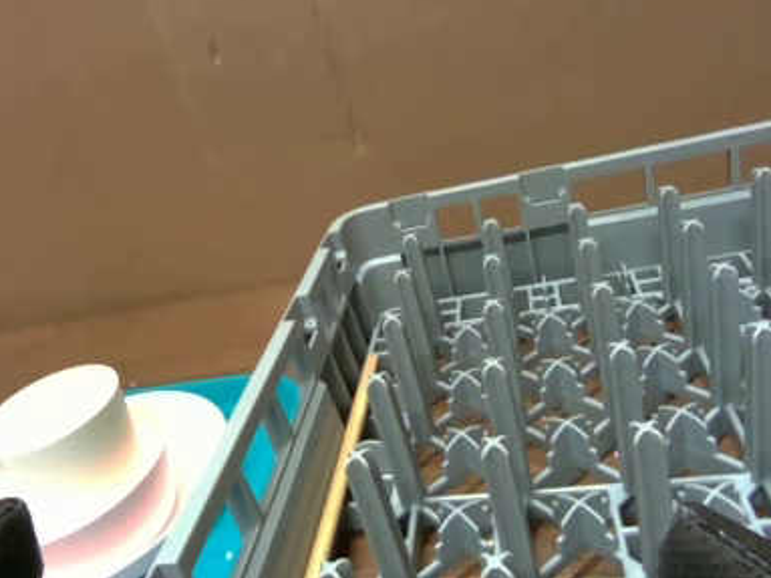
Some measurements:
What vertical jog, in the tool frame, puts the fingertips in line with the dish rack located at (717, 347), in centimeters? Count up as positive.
-8.6

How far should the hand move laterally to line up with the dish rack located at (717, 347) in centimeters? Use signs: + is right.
+18.2

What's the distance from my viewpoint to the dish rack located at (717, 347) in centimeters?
32.1

